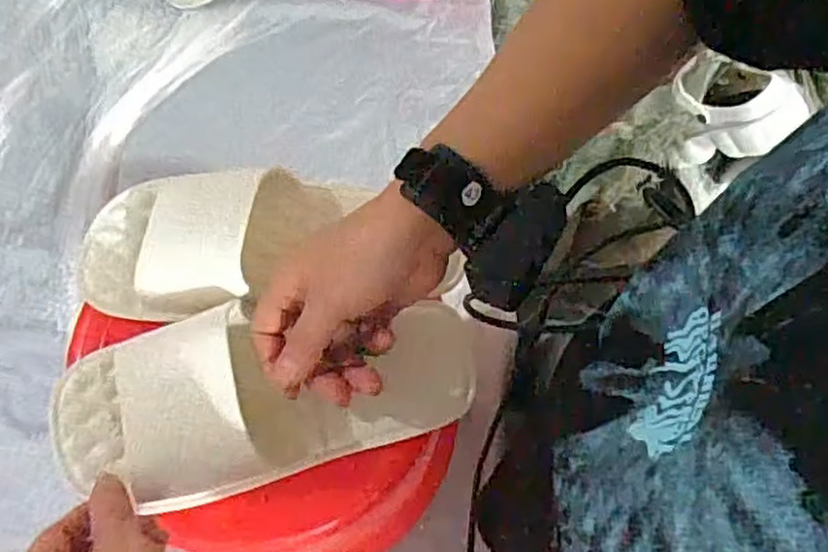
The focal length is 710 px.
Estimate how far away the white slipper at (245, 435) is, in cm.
42.4
